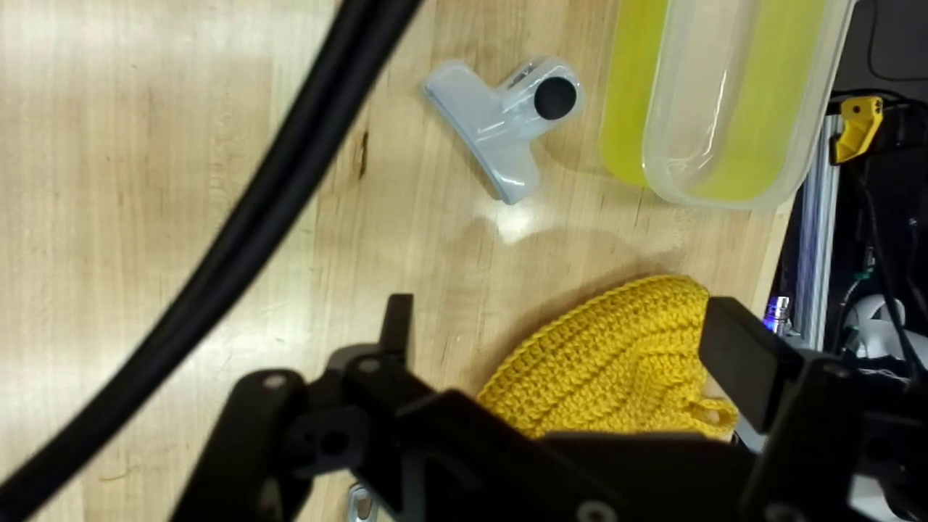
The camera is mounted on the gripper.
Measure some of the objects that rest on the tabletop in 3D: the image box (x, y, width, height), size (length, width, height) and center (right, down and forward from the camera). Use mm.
white plastic bag clip: [424, 57, 159, 148], [83, 59, 44], [26, -79, 286] mm

